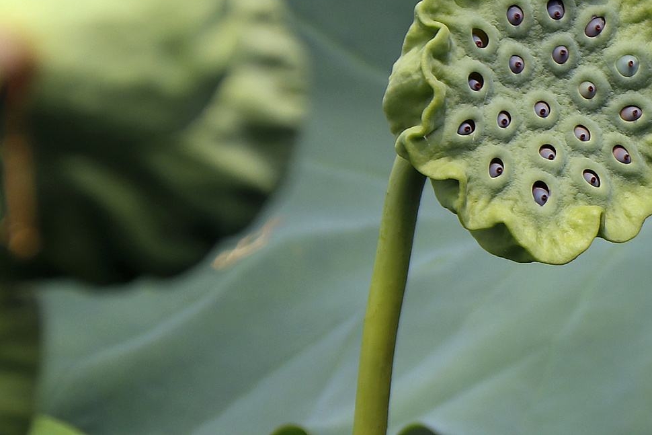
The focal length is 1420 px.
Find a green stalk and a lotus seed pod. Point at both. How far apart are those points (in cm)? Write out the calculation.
Green stalk: pixel (386, 298), depth ≈ 38.3 cm
Lotus seed pod: pixel (553, 98), depth ≈ 40.9 cm
Offset across the image ≈ 7.2 cm
Depth offset = 40.9 − 38.3 = 2.6 cm
Distance = √(offset across the image² + depth offset²) = √(7.2² + 2.6²) = 7.7 cm
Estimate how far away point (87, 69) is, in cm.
27.4
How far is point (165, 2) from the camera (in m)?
0.280
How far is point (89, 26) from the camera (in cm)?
27.2
